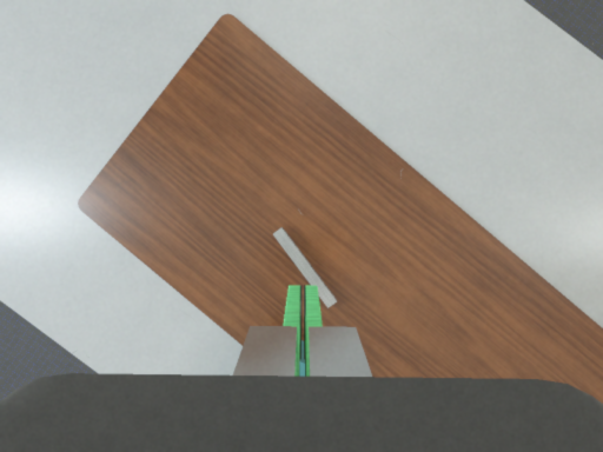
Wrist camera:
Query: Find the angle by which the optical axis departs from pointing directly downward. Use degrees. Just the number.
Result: 3
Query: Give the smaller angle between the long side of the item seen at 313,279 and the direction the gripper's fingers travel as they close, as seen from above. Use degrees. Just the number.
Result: 53
